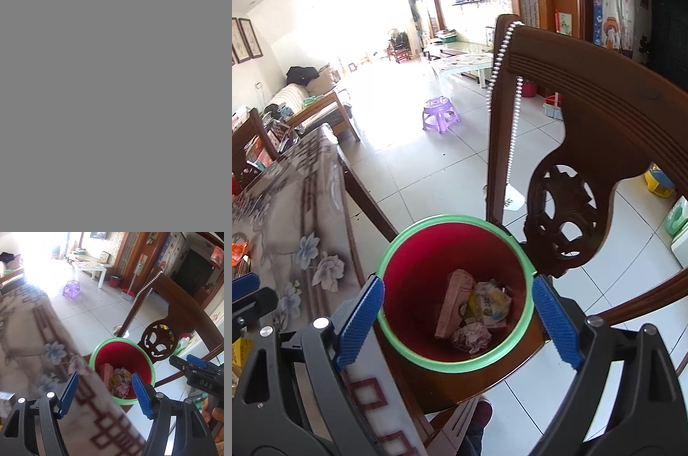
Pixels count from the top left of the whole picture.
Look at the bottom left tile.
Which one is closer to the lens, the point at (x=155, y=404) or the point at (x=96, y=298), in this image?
I'd say the point at (x=155, y=404).
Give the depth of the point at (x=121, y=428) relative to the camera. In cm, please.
Depth: 17.6 cm.
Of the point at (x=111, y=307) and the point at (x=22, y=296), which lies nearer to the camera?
The point at (x=22, y=296) is closer.
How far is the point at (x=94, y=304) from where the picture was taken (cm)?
The point at (x=94, y=304) sits about 156.1 cm away.
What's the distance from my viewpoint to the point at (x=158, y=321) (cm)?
The depth is 41.6 cm.
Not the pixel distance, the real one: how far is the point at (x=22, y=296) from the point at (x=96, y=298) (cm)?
They're about 147.7 cm apart.
